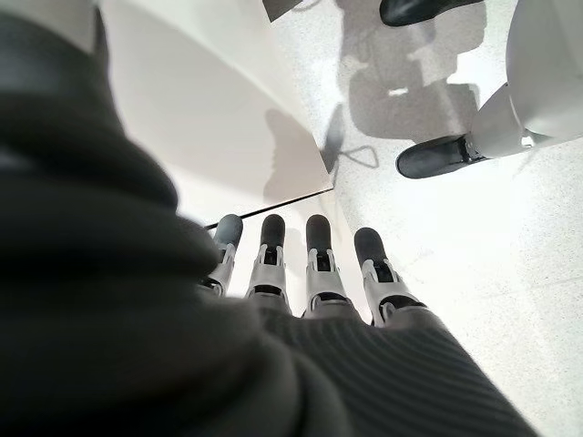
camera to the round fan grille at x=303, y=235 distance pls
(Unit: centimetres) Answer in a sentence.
I don't see the round fan grille anywhere in the frame.

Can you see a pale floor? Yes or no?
yes

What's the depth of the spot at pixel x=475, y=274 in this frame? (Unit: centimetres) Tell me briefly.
Somewhere near 49.8 cm.

